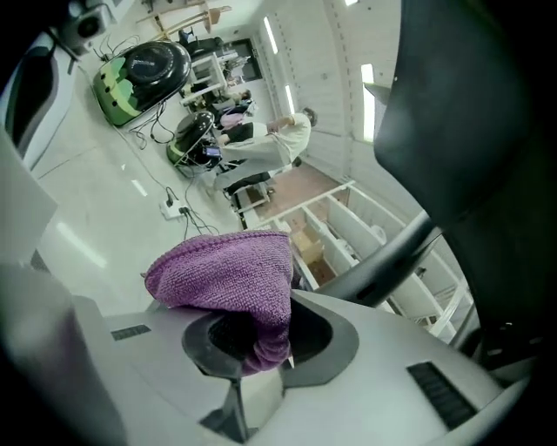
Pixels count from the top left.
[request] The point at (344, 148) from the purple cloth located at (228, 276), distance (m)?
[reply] Approx. 3.39 m
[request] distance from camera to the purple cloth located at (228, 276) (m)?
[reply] Approx. 0.07 m
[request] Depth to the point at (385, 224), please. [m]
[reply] Approx. 1.45 m
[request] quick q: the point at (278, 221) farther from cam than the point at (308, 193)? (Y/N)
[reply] N
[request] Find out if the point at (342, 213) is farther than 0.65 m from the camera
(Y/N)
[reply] Y
